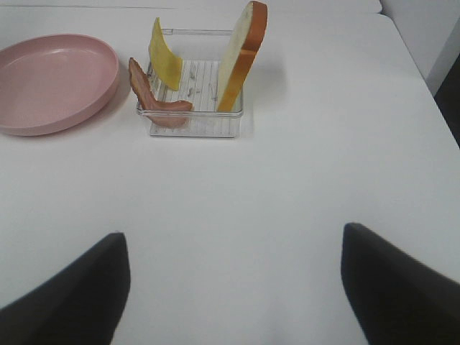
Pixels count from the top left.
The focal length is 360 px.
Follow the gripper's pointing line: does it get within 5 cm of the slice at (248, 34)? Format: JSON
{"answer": false}
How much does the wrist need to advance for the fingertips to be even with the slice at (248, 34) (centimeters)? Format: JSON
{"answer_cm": 34.2}
